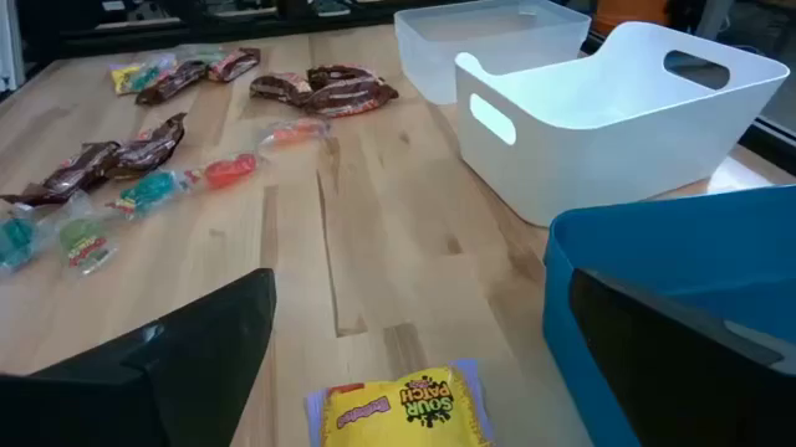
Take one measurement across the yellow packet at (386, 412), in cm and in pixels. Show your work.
Physical size ≈ 7.7 cm
Edge pixels: (308, 422), (481, 402)
Apparent size = sqrt((481 - 308)^2 + (422 - 402)^2) = 174 px
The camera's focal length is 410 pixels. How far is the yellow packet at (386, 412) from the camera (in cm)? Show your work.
Depth = focal length * physical size / apparent size = 410 * 7.7 / 174 = 18.1 cm
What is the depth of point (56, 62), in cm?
50.1
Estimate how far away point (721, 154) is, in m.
0.293
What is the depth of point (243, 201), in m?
0.286
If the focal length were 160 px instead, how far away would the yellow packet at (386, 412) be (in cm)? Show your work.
Depth = focal length * physical size / apparent size = 160 * 7.7 / 174 = 7.1 cm
